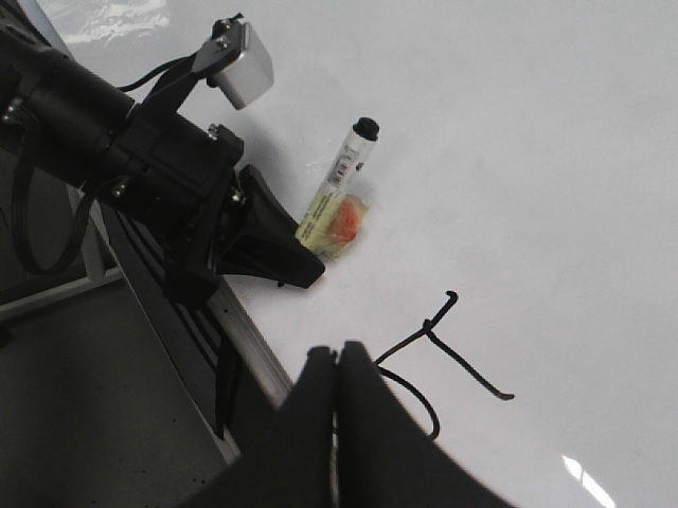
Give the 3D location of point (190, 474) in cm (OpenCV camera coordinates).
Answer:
(-32.0, 48.5, 109.4)

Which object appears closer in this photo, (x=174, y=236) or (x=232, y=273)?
(x=174, y=236)

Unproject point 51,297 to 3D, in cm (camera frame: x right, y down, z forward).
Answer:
(-72.4, 13.7, 129.8)

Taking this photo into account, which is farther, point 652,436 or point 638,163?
point 638,163

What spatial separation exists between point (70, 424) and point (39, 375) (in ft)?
0.540

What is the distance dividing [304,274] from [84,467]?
3.702 feet

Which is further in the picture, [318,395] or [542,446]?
[542,446]

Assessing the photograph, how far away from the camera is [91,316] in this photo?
4.251 ft

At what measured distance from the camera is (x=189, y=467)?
1100 millimetres

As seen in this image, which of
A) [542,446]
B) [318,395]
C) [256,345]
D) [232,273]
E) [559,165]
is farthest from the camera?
[256,345]

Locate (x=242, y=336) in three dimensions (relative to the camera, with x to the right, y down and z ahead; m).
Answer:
(-0.070, 0.064, 0.358)

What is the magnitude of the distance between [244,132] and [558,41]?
0.744 ft

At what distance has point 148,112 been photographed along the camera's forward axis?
257 millimetres

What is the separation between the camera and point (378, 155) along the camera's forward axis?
0.344 m

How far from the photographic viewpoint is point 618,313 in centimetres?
26.1

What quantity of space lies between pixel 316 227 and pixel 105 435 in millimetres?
1104

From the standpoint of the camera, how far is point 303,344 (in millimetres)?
339

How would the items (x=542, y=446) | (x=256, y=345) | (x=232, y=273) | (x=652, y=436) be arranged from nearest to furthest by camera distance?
(x=652, y=436) < (x=542, y=446) < (x=232, y=273) < (x=256, y=345)

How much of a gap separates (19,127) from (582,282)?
282mm

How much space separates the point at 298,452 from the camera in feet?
0.238

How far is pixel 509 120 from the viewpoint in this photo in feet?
1.013

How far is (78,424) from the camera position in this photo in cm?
121.5

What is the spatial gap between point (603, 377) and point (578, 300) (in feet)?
0.129
